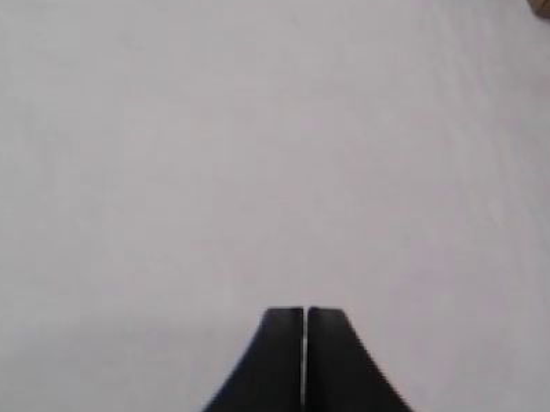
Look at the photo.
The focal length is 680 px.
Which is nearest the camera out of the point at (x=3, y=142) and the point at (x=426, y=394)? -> point at (x=426, y=394)
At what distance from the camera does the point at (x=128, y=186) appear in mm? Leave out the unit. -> 279
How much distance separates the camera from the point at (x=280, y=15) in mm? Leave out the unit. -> 385
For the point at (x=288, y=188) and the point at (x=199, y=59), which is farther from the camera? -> point at (x=199, y=59)
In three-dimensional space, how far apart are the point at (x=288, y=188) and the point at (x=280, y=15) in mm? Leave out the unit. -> 134
